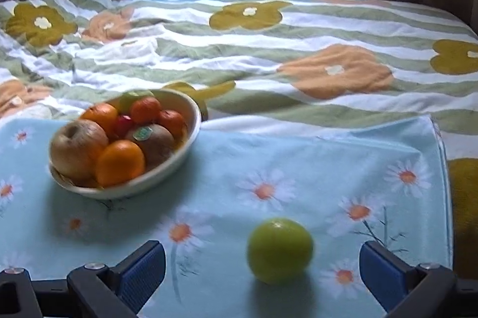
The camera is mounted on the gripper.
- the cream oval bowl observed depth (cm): 49.0
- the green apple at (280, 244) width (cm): 5.3
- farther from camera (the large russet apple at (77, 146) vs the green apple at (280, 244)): large russet apple
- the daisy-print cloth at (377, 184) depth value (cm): 37.4
